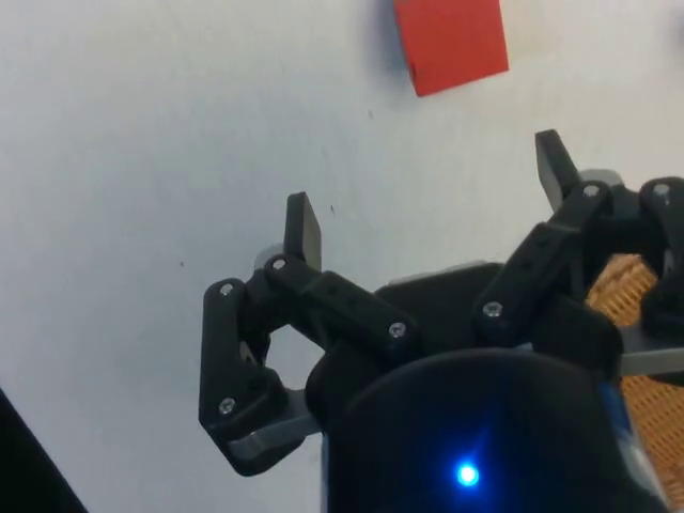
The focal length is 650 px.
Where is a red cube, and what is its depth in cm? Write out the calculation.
Location: (452, 37)
Opposite edges: (404, 48), (502, 32)
Size in pixels = sqrt((502 - 404)^2 + (48 - 32)^2) = 99 px
True size ≈ 4.8 cm
Depth = focal length * true size / size in pixels = 650 * 4.8 / 99 = 31.5 cm
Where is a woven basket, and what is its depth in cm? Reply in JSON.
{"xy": [656, 405], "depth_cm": 53.2}
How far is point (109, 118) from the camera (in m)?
0.397
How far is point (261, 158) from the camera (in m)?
0.414
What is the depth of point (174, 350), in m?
0.504
